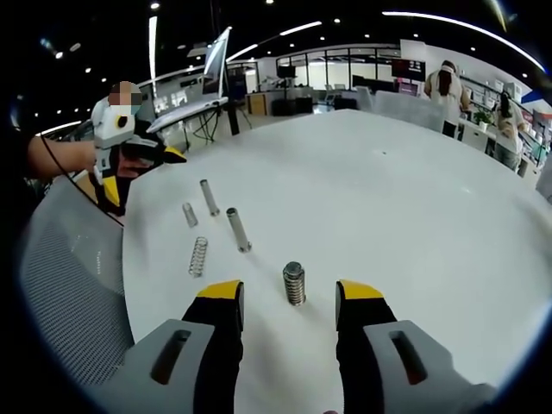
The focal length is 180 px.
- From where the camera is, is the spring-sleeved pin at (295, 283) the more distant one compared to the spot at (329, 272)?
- No.
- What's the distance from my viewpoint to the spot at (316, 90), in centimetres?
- About 492.7 centimetres.
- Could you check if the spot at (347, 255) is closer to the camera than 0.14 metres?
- No.
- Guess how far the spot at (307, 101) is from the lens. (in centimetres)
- About 461.1 centimetres.
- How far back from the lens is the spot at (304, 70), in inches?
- About 192.4 inches.
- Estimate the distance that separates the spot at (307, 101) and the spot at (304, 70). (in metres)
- About 1.548 metres.
